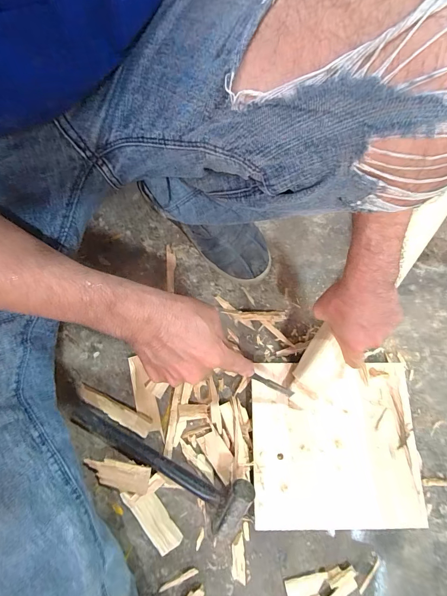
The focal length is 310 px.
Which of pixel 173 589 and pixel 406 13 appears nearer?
pixel 406 13

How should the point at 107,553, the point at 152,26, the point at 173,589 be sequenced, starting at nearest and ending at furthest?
the point at 152,26 → the point at 107,553 → the point at 173,589

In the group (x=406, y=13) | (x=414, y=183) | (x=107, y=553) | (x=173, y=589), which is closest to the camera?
(x=406, y=13)

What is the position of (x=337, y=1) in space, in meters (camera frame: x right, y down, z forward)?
(0.059, -0.153, 0.163)

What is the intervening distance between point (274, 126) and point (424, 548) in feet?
1.94

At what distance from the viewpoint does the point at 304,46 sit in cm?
17.3

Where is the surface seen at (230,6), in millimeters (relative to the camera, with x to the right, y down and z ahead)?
(5, -189, 204)

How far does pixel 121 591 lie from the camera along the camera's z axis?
373mm

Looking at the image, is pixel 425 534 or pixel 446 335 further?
pixel 446 335

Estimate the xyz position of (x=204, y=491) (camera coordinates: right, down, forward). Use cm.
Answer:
(-2.6, 26.4, 42.8)

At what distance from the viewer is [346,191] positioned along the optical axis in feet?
0.70

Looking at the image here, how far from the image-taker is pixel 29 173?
0.31 metres

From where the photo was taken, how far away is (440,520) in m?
0.46

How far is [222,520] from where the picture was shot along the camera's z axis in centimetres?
41.6

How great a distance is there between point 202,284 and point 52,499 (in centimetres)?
35.2

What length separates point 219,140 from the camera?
0.729 feet

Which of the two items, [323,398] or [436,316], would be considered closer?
[323,398]

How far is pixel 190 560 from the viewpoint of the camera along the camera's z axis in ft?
1.45

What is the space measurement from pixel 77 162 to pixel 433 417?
1.984ft

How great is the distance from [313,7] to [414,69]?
0.220 feet

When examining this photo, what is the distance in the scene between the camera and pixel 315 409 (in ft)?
1.53

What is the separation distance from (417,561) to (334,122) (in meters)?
0.58

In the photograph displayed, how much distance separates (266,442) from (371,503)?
164 mm
